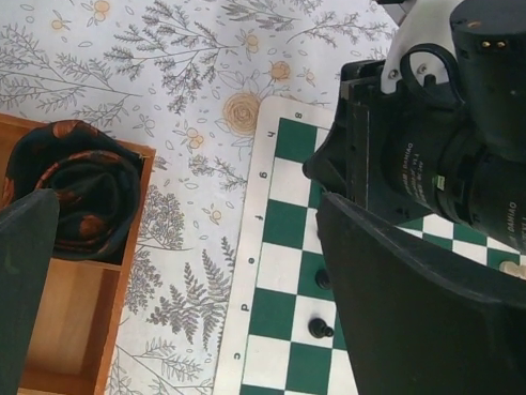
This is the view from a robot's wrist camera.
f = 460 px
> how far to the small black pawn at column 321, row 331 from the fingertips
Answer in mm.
about 283 mm
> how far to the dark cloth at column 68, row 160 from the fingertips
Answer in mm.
about 177 mm
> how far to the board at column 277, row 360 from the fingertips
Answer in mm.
about 277 mm
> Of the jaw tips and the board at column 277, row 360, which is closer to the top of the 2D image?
the jaw tips
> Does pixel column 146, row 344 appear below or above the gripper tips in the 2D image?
below
